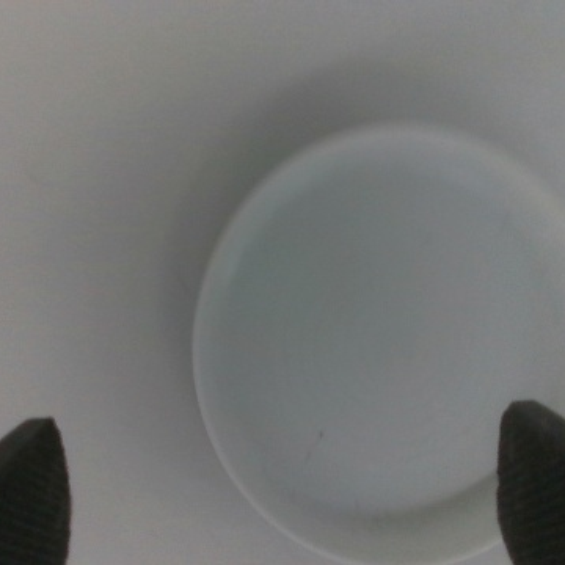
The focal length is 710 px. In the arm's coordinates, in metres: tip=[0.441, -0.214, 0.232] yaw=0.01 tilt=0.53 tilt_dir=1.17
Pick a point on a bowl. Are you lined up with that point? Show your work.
Bowl: pixel (400, 339)
Where the gripper would land: (176, 409)
Error right in the picture ≈ 0.104 m
Error up in the picture ≈ 0.028 m
Picture right, in the arm's axes = (cos(yaw), sin(yaw)) = (cos(0.01), sin(0.01)) = (1.000, 0.010)
Picture up, in the arm's axes = (-sin(yaw), cos(yaw)) = (-0.010, 1.000)
Move = error right × picture right + error up × picture up = 0.104 × (1.000, 0.010) + 0.028 × (-0.010, 1.000) = (0.104, 0.029) m
New position = tip + move = (0.441, -0.214) + (0.104, 0.029) = (0.545, -0.185) m
Length of the move = √(0.104² + 0.029²) = 0.108 m
Lined up (within 0.02 m)? 0.108 ≥ 0.02, so no
